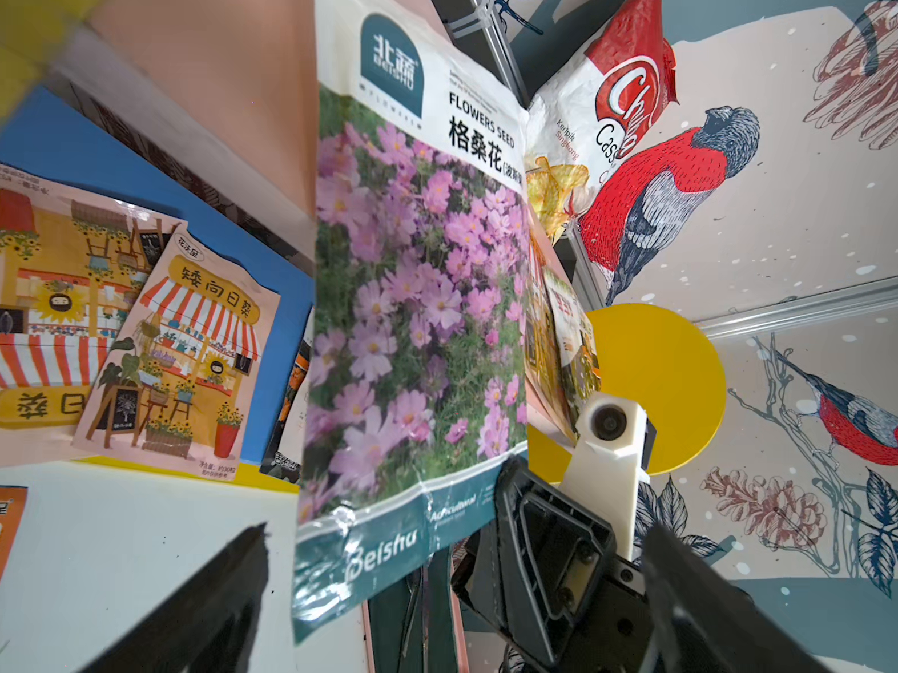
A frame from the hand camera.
To reach the seed bag located at (414, 410), the hand has to go left.
The along-axis distance from the fingertips to the seed bag located at (414, 410) works out to 0.03 meters.
